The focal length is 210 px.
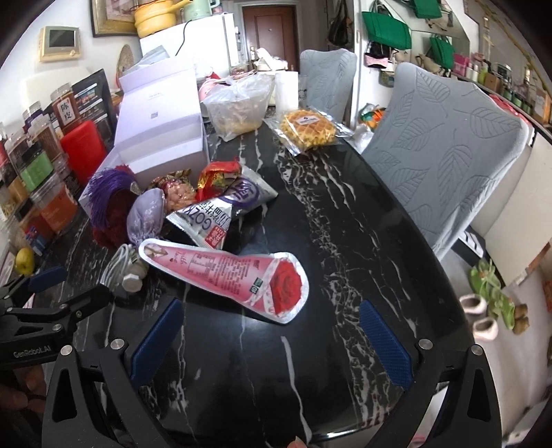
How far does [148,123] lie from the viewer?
38.0 centimetres

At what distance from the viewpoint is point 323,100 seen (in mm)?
623

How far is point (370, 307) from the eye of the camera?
0.095m

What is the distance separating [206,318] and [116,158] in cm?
43.3

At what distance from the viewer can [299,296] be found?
177 millimetres

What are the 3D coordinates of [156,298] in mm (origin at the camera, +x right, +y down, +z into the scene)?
(-115, 63, 184)

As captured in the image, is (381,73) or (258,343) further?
(381,73)

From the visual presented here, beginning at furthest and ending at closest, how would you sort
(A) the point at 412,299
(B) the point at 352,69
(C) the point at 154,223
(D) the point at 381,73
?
(D) the point at 381,73 > (B) the point at 352,69 > (C) the point at 154,223 > (A) the point at 412,299

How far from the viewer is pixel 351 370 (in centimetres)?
13.1

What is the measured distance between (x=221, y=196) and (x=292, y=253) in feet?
0.308

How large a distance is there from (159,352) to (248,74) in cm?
68.1

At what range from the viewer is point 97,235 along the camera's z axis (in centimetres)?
18.4

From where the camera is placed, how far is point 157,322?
0.266 ft

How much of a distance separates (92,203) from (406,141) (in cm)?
64.9

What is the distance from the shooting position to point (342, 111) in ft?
2.043

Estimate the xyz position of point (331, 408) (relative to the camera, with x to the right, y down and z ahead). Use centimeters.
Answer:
(4.4, 12.8, 11.3)

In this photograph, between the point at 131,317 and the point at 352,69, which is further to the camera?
the point at 352,69
